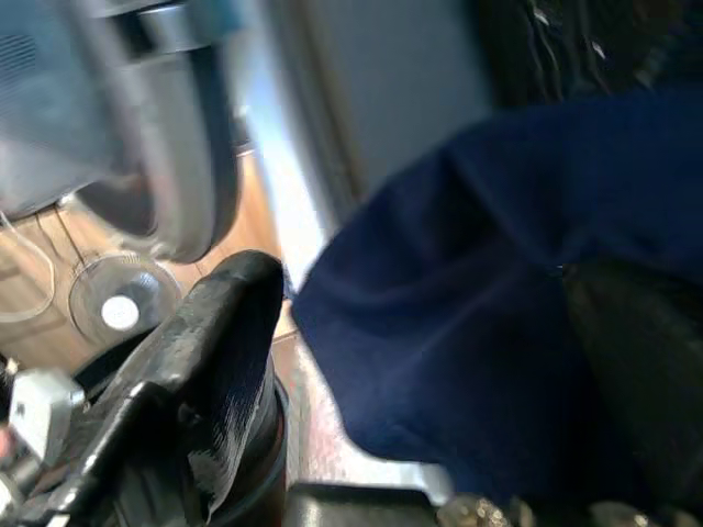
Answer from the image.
### Say which is nearer to the lens: point (136, 244) or point (371, 242).
Point (371, 242)

### How far from the camera would you say point (430, 383) is? Roughly is fine. Write numbers in words.
Ten centimetres

### What's the depth of point (607, 248) in this frame? Roughly is fine. Write numbers in words.
Nine centimetres

### How much extra distance from the camera does point (26, 77) have compared with point (174, 385)? Roughly is fine. Write numbers in words.
Fifteen centimetres

### What's the camera depth reading for point (221, 184)? Roughly is fine. Write numbers in words.
Twenty-four centimetres

